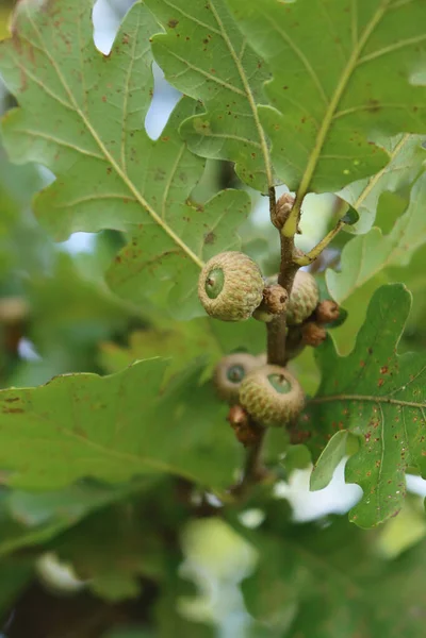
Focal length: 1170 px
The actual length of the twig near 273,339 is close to 2.7 inches.
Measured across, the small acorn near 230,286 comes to 0.6 inches.
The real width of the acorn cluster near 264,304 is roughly 1.0 inches.
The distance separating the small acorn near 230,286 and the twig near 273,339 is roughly 1.0 inches.
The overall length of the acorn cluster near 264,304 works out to 1.5 inches.
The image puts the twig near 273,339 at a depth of 10.3 inches.
